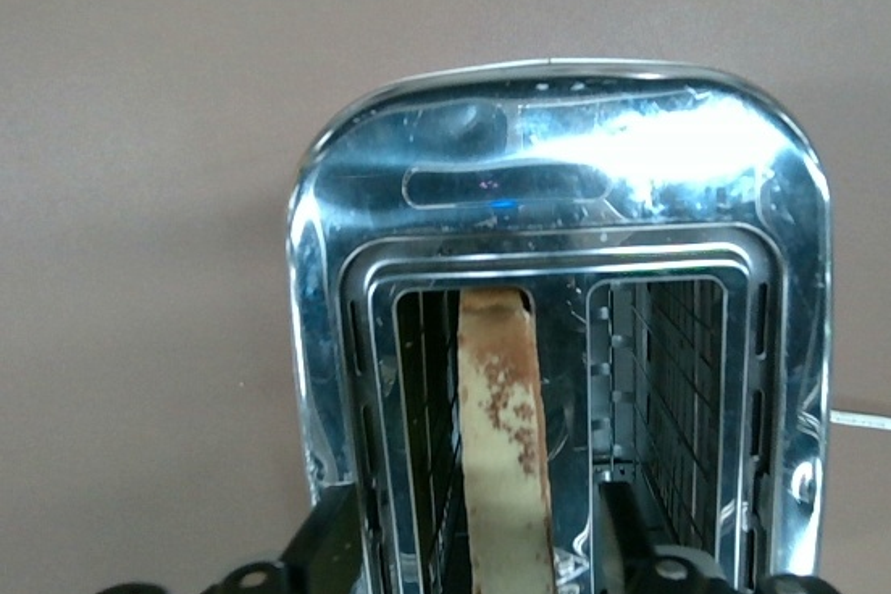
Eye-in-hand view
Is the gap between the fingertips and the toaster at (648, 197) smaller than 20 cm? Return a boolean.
true
